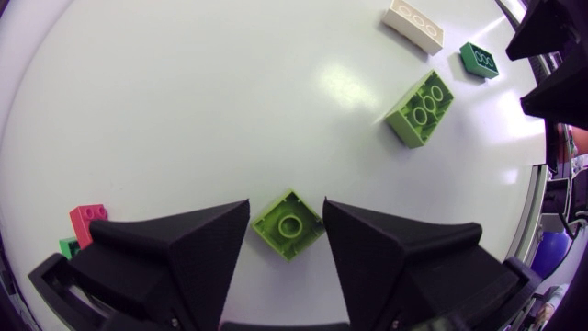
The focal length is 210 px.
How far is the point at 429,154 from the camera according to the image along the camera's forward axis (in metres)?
0.142

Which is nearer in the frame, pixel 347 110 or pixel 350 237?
pixel 350 237

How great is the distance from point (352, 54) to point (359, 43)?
0.62 inches

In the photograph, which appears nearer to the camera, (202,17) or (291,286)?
(291,286)

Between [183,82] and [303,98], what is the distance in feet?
0.301

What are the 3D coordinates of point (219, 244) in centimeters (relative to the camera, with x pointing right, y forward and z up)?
(-2.5, 7.1, -3.6)

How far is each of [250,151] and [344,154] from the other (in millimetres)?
63

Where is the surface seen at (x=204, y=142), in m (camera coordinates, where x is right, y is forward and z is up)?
(-0.054, 0.135, 0.005)

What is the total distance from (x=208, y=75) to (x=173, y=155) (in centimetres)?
6.4

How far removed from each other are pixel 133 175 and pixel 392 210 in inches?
7.75

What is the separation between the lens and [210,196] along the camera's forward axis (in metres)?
0.131

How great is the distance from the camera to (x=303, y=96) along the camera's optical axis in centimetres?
14.3

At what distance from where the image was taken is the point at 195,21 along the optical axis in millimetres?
149

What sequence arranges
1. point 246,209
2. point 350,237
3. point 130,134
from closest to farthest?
1. point 350,237
2. point 246,209
3. point 130,134

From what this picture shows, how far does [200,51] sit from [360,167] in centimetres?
15.1

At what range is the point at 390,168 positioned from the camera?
139 mm

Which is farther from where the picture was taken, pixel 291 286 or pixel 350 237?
pixel 291 286

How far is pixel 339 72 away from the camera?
0.147 meters

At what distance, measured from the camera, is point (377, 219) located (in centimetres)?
6.7

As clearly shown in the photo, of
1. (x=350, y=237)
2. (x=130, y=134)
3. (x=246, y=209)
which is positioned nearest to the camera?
(x=350, y=237)

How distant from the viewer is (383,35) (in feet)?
0.510

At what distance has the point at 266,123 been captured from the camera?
0.139 meters

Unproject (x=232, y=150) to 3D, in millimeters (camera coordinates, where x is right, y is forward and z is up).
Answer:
(-34, 135, 0)
